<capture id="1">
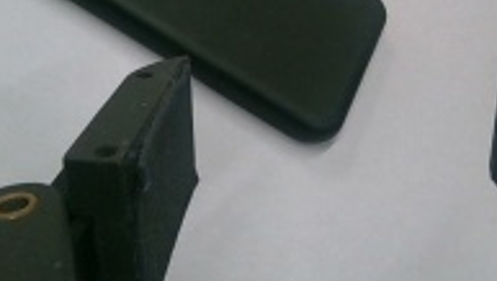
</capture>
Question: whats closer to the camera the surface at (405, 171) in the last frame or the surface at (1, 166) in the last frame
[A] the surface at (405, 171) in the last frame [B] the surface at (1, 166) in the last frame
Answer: [B]

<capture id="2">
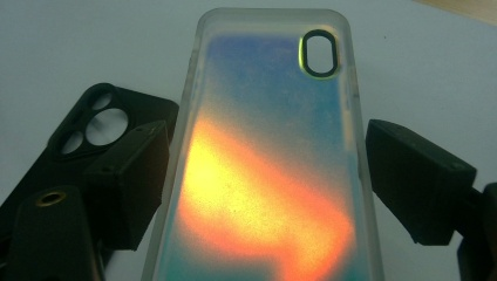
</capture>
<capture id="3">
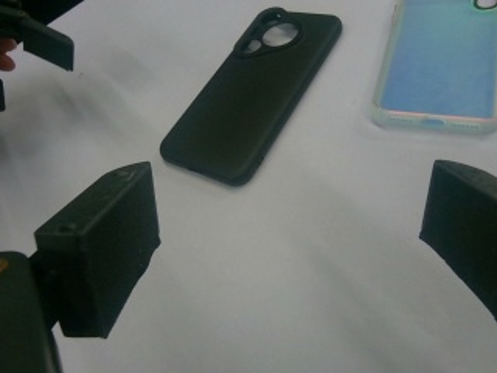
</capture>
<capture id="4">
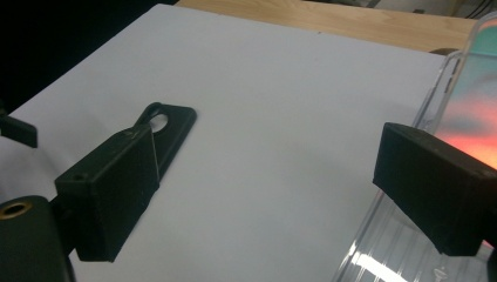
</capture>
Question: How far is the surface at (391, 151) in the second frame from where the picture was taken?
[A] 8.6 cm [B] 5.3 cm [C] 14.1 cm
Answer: [A]

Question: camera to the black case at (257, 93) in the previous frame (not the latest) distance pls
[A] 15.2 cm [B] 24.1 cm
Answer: [B]

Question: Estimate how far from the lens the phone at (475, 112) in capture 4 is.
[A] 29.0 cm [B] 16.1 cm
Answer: [B]

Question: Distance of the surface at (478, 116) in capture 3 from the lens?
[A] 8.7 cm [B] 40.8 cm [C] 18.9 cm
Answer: [C]

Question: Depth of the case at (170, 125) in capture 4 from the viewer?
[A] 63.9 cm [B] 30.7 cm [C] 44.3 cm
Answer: [B]

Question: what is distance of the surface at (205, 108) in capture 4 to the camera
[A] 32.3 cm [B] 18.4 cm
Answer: [A]

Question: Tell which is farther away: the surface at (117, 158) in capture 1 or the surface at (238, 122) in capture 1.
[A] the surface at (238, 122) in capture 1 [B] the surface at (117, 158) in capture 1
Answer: [A]

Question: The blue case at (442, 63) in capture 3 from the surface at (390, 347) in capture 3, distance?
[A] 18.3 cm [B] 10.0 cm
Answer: [A]

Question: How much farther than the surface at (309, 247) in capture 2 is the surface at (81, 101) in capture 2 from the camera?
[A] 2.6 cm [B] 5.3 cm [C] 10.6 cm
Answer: [C]

